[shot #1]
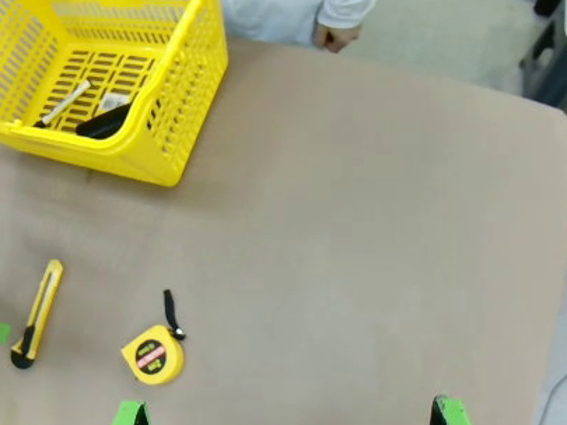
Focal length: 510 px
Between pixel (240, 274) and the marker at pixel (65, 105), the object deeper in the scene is the marker at pixel (65, 105).
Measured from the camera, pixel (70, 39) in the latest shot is 695 mm away.
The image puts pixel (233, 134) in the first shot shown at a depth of 615 mm.
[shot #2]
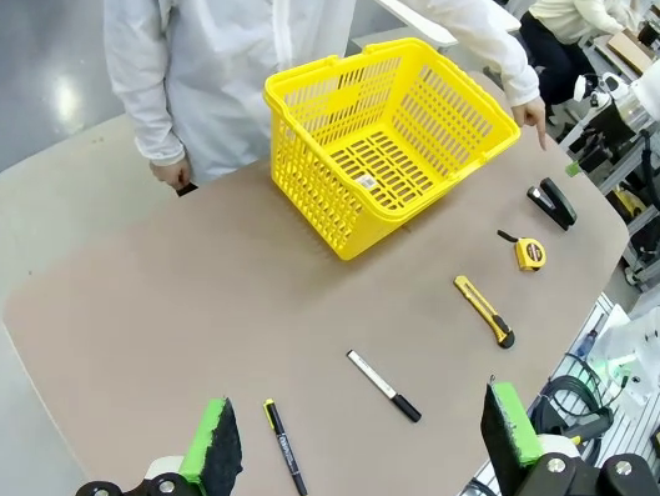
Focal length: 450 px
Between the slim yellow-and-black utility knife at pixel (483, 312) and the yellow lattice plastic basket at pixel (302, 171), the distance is 368 mm.
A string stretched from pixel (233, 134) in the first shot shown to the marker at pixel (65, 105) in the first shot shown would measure 250 mm.
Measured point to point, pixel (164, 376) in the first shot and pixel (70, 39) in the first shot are 513 mm apart.
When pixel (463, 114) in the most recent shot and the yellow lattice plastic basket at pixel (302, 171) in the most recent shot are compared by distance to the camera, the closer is the yellow lattice plastic basket at pixel (302, 171) in the most recent shot.
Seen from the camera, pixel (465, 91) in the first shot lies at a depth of 588 mm.
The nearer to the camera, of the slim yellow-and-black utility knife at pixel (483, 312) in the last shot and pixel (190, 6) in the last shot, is pixel (190, 6) in the last shot.
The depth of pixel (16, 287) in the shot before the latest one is 601 mm.
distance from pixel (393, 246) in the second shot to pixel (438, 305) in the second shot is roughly 119 mm
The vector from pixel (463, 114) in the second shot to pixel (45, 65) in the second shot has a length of 2148 mm.
